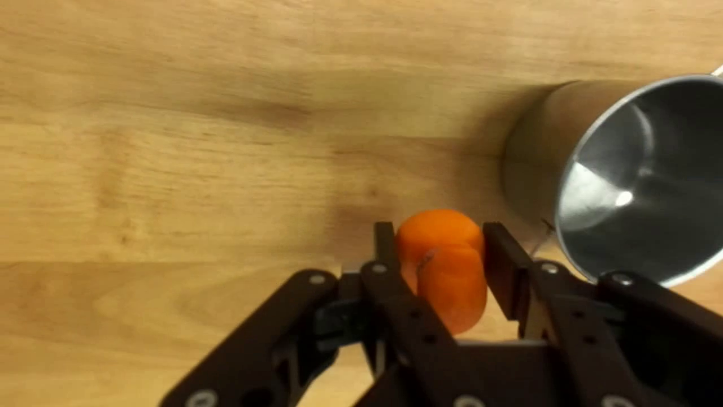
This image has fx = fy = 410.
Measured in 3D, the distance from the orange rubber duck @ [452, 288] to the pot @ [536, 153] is 9.0 centimetres.
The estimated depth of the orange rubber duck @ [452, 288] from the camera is 14.0 centimetres.
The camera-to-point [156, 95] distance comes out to 21.1 centimetres.
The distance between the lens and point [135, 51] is 20.4 centimetres.
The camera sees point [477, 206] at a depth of 24.3 centimetres.
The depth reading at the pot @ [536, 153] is 19.4 centimetres.
